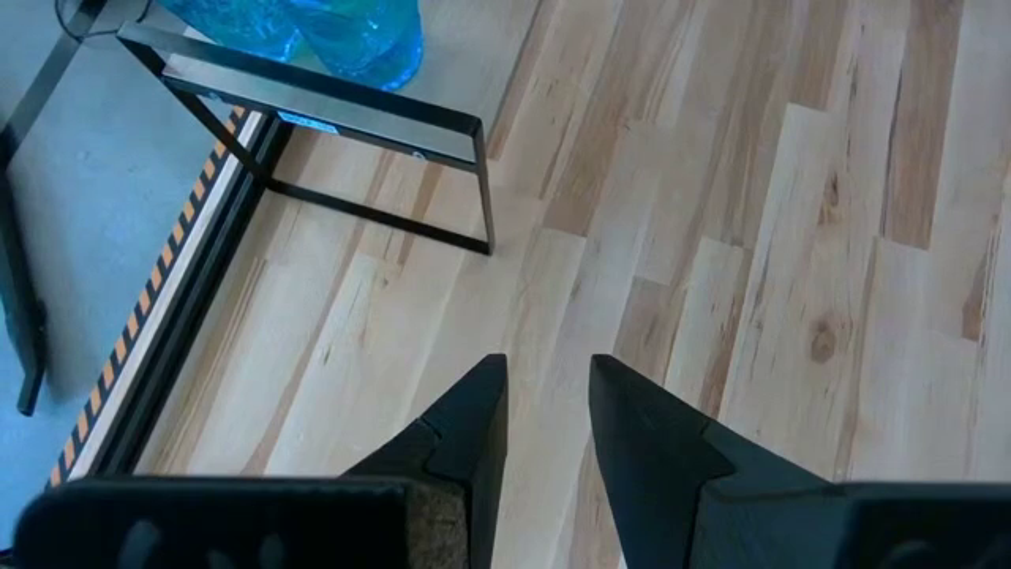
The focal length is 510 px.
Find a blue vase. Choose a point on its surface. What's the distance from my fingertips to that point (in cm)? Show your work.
Where the fingertips would meet: at (556, 378), depth: about 11.0 cm
Blue vase: at (359, 32), depth: about 23.9 cm
Forward = object depth - fingertip depth = 23.9 - 11.0 = 12.9 cm
Right of the fingertips: about -8.0 cm
Down from the fingertips: about -14.0 cm
Total distance = sqrt(forward^2 + right^2 + down^2) = sqrt(12.9^2 + (-8.0)^2 + (-14.0)^2) = 20.6 cm
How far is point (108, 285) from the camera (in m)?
1.32
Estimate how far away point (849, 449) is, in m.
0.37
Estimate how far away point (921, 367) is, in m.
0.39
